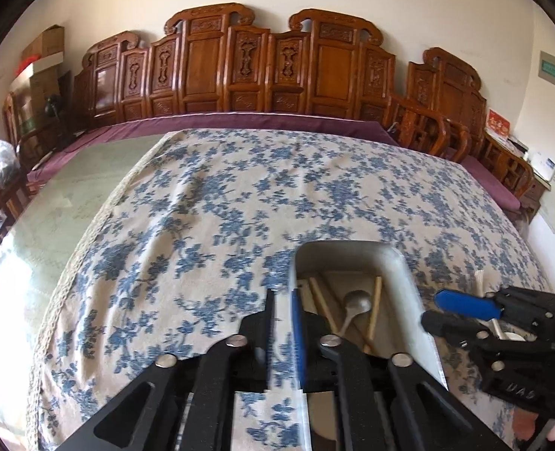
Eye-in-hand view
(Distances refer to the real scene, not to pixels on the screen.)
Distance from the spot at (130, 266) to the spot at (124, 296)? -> Approximately 0.045 m.
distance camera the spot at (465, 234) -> Approximately 0.343 m.
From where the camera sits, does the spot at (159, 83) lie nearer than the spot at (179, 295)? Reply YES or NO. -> NO.
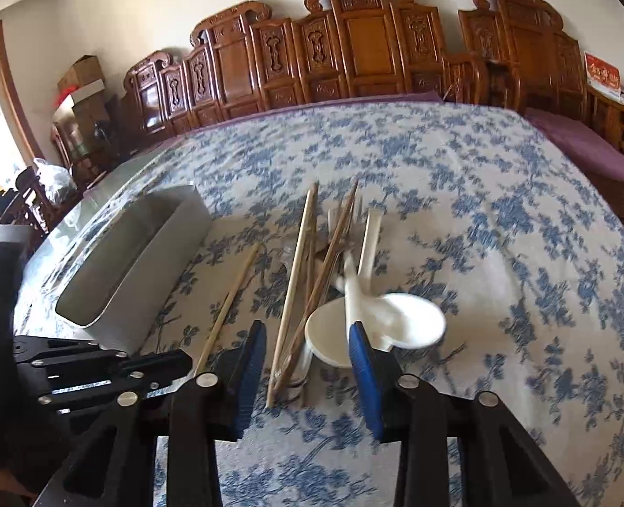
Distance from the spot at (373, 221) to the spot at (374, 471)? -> Approximately 0.186 m.
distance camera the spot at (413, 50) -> Approximately 0.909 m.
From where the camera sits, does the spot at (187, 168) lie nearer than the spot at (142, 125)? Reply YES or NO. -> YES.
